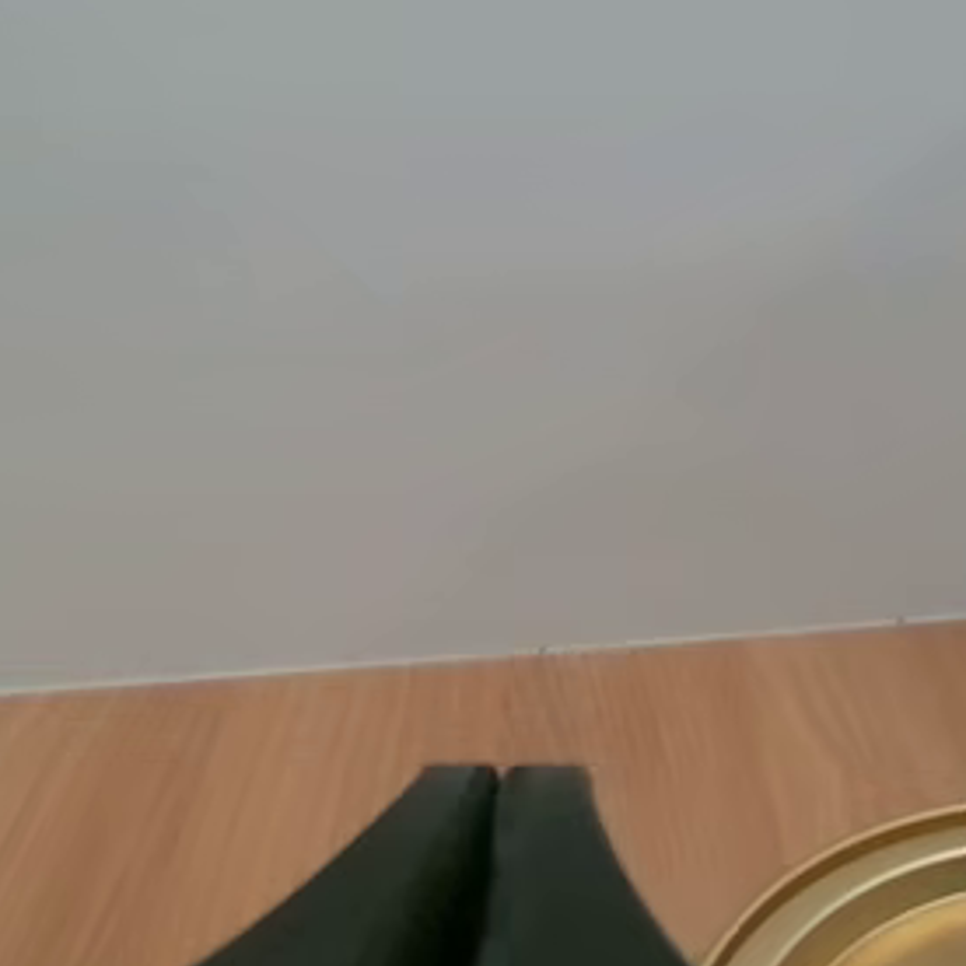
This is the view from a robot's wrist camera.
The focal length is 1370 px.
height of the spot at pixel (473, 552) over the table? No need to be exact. Its height is 4 centimetres.
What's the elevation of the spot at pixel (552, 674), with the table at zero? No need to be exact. It's 0 centimetres up.
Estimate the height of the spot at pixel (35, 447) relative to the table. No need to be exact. It's 10 centimetres up.
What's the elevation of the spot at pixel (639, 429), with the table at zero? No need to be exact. It's 9 centimetres up.
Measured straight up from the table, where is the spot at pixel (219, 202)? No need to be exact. Its height is 18 centimetres.
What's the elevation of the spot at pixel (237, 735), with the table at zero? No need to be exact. It's 0 centimetres up.
